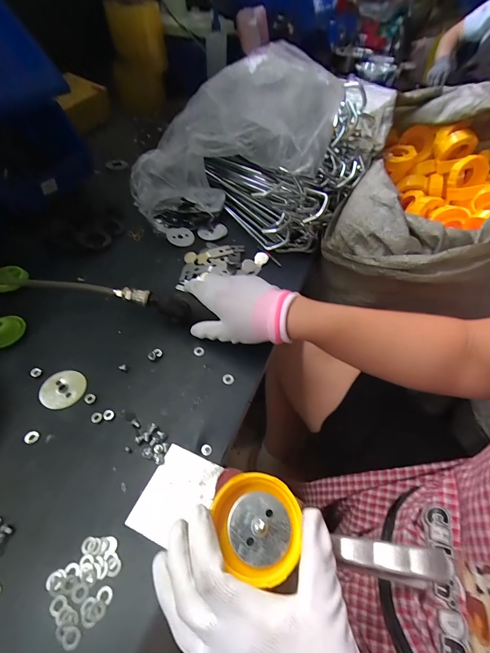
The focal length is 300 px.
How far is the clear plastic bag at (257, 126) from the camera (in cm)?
48.4
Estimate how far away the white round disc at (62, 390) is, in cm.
33.9
